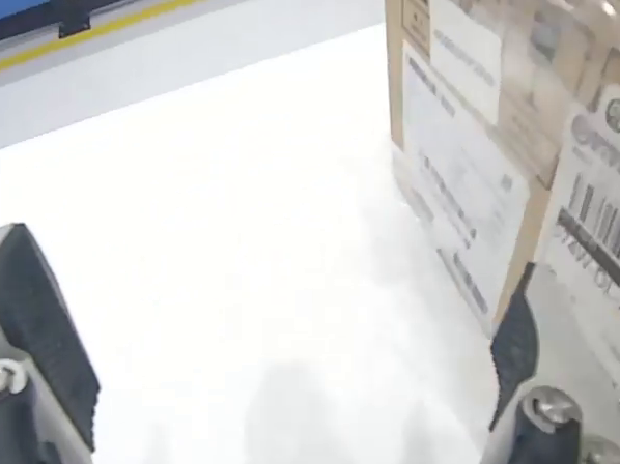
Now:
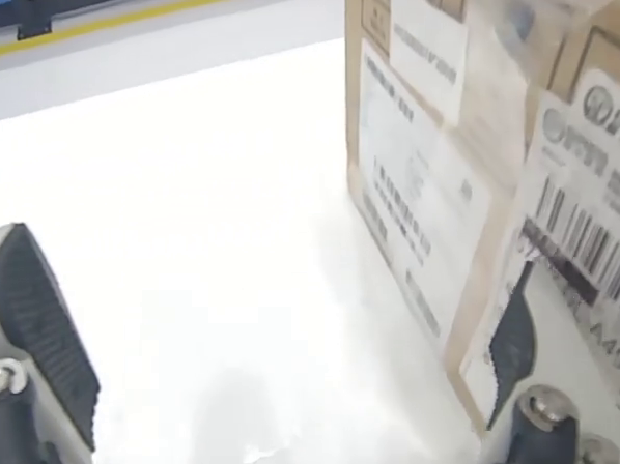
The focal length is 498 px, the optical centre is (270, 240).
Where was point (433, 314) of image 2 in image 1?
[481, 293]
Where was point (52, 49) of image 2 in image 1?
[93, 44]
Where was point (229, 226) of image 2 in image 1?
[283, 217]
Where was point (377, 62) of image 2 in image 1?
[419, 62]
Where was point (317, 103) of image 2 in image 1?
[360, 92]
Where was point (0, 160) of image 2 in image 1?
[67, 165]
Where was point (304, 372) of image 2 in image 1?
[360, 350]
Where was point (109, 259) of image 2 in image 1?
[174, 253]
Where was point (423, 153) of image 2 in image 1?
[465, 147]
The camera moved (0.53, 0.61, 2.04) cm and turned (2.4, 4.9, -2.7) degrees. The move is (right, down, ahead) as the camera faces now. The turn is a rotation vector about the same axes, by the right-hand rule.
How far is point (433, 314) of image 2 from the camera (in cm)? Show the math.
Match in image 1: (481, 293)
Lens distortion: small
Without the rotation = (481, 293) rotated by (-2.4, -4.9, 2.7) degrees = (430, 321)
Shift in y = 321 - 314 = 7 px, too small to triangulate
Depth by eye ≈ 19.8 cm
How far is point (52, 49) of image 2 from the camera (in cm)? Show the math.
Match in image 1: (93, 44)
Lens distortion: too large to triangulate
Depth by eye ≈ 188.1 cm
